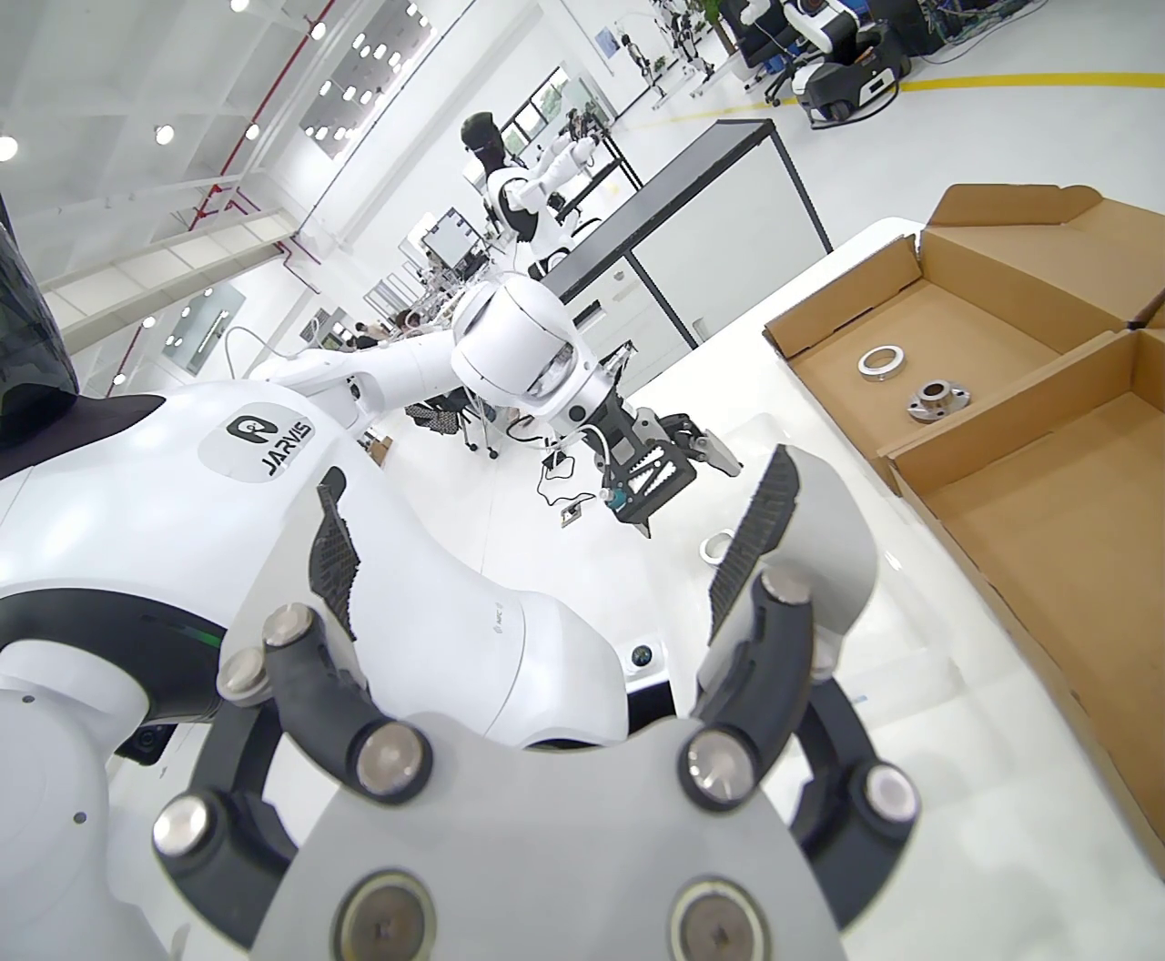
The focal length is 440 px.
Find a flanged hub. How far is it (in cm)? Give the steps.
Pixel: (937, 401)
Edges: (908, 412), (963, 387)
Span in pixels = sqrt((963 - 908)^2 + (412 - 387)^2) = 60 px
Actual span ≈ 5.9 cm
Distance = focal length * actual span / span in pixels = 440 * 5.9 / 60 = 43.3 cm
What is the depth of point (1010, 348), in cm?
42.3
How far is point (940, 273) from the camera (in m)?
0.53
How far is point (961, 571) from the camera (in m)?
0.34
